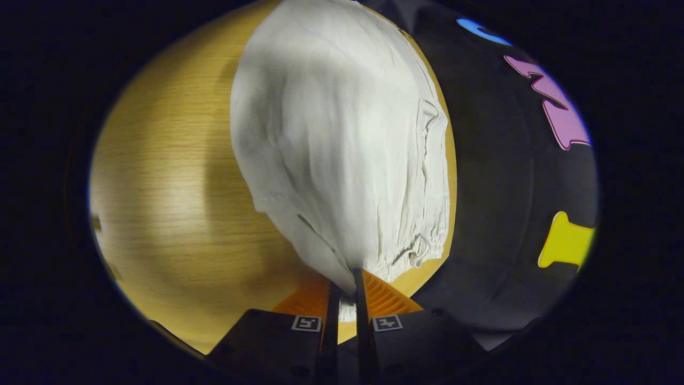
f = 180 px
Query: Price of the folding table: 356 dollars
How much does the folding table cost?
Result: 356 dollars
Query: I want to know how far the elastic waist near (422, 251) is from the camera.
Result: 20.6 cm.
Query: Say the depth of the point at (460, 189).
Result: 43.4 cm.
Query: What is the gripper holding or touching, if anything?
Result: A piece of whitish fabric
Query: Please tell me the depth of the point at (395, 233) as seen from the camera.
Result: 17.3 cm.
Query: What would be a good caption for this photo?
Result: A gripper with orange fingers at a pale piece of cloth on a wooden surface.
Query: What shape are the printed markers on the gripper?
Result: Square
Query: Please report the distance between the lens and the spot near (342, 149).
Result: 12.3 cm.
